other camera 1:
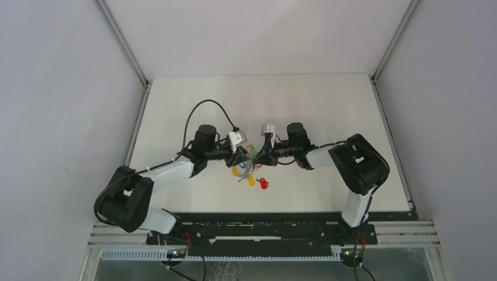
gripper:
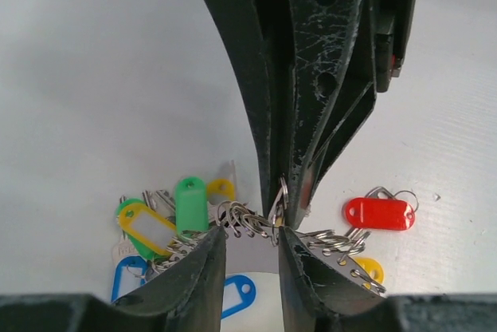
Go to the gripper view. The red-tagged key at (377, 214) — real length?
0.052 meters
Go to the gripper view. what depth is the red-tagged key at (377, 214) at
0.240 meters
